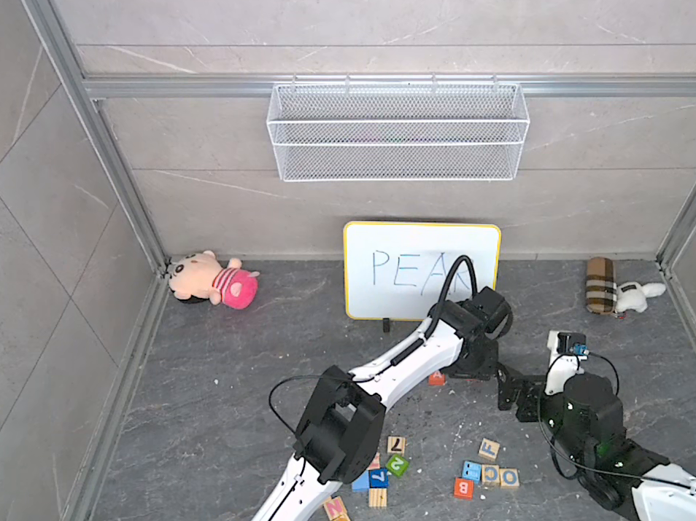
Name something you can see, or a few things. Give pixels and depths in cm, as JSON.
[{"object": "green 2 block", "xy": [397, 465], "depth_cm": 90.6}, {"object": "pink striped plush pig", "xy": [199, 275], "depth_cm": 110.9}, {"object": "white wire mesh basket", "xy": [311, 140], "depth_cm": 95.5}, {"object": "plaid white plush toy", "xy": [604, 296], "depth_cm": 111.9}]
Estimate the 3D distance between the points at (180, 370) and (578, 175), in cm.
89.6
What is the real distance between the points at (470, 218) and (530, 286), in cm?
20.1
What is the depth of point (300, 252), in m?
1.267
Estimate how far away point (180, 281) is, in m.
1.095
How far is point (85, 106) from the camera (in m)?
0.939
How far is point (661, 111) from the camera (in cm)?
99.4
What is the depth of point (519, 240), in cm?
123.2
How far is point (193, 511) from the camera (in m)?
0.872
